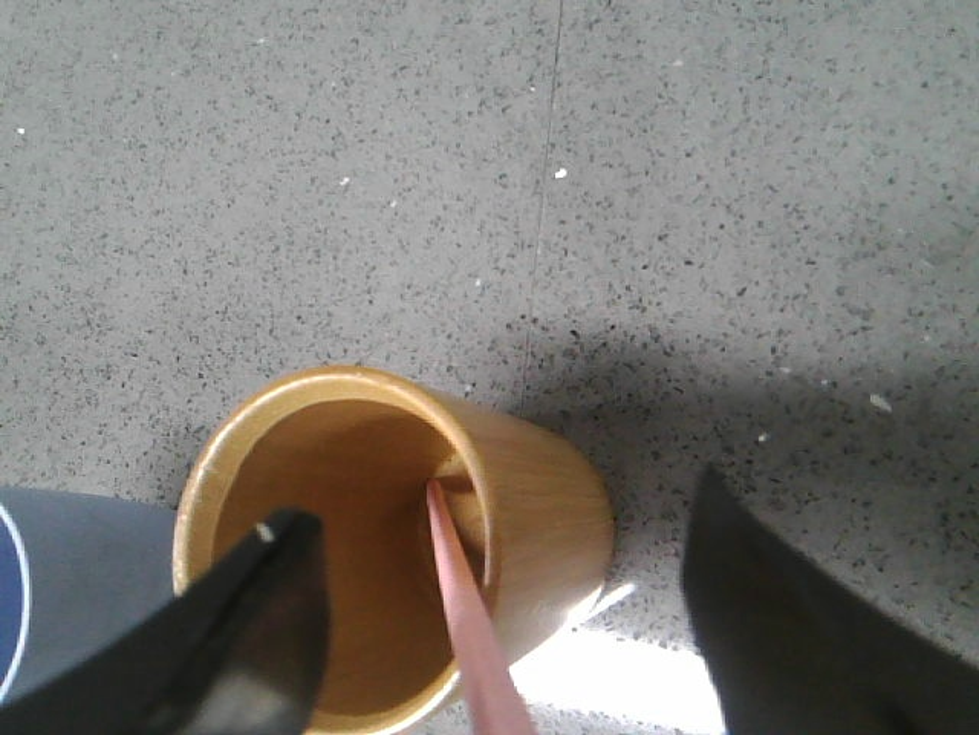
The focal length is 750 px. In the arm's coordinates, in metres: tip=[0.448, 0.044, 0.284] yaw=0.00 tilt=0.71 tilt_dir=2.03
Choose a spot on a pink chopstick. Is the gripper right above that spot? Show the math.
Pink chopstick: at (462, 605)
Spot straight below the gripper: (671, 550)
Error right in the picture: about -0.016 m
Error up in the picture: about -0.008 m
Picture right, in the arm's axes = (cos(yaw), sin(yaw)) = (cos(0.00), sin(0.00)) = (1.000, 0.000)
Picture up, in the arm's axes = (-sin(yaw), cos(yaw)) = (0.000, 1.000)
Move = error right * picture right + error up * picture up = -0.016 * (1.000, 0.000) + (-0.008) * (0.000, 1.000) = (-0.016, -0.008) m
New position = tip + move = (0.448, 0.044) + (-0.016, -0.008) = (0.432, 0.036) m
Length of the move = sqrt((-0.016)^2 + (-0.008)^2) = 0.018 m
Lined up (within 0.02 m)? 0.018 < 0.02, so yes
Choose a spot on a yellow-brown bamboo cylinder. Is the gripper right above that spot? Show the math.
Yellow-brown bamboo cylinder: at (528, 504)
Spot straight below the gripper: (671, 550)
Error right in the picture: about -0.014 m
Error up in the picture: about 0.011 m
Picture right, in the arm's axes = (cos(yaw), sin(yaw)) = (cos(0.00), sin(0.00)) = (1.000, 0.000)
Picture up, in the arm's axes = (-sin(yaw), cos(yaw)) = (0.000, 1.000)
Move = error right * picture right + error up * picture up = -0.014 * (1.000, 0.000) + 0.011 * (0.000, 1.000) = (-0.014, 0.011) m
New position = tip + move = (0.448, 0.044) + (-0.014, 0.011) = (0.434, 0.055) m
Length of the move = sqrt((-0.014)^2 + 0.011^2) = 0.018 m
Lined up (within 0.02 m)? 0.018 < 0.02, so yes
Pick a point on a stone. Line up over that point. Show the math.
Stone: at (545, 230)
Spot straight below the gripper: (671, 550)
Error right in the picture: about -0.038 m
Error up in the picture: about 0.126 m
Picture right, in the arm's axes = (cos(yaw), sin(yaw)) = (cos(0.00), sin(0.00)) = (1.000, 0.000)
Picture up, in the arm's axes = (-sin(yaw), cos(yaw)) = (0.000, 1.000)
Move = error right * picture right + error up * picture up = -0.038 * (1.000, 0.000) + 0.126 * (0.000, 1.000) = (-0.038, 0.126) m
New position = tip + move = (0.448, 0.044) + (-0.038, 0.126) = (0.410, 0.170) m
Length of the move = sqrt((-0.038)^2 + 0.126^2) = 0.132 m
Lined up before the move (within 0.02 m)? 0.132 >= 0.02, so no
